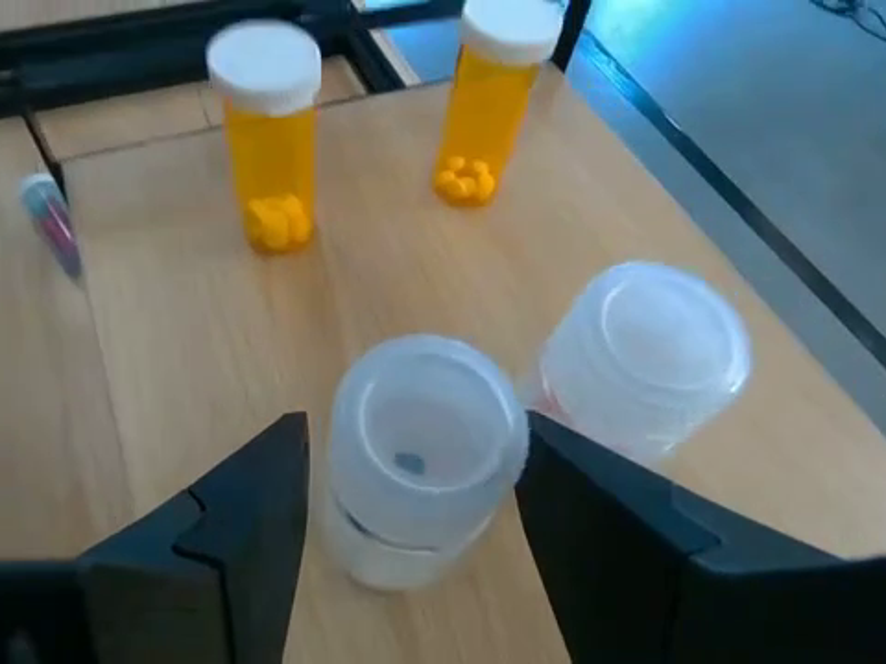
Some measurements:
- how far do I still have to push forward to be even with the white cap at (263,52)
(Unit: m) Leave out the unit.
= 0.059
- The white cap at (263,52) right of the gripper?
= no
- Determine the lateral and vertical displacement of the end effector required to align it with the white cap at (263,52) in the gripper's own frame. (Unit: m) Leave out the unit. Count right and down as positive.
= [-0.034, -0.068]
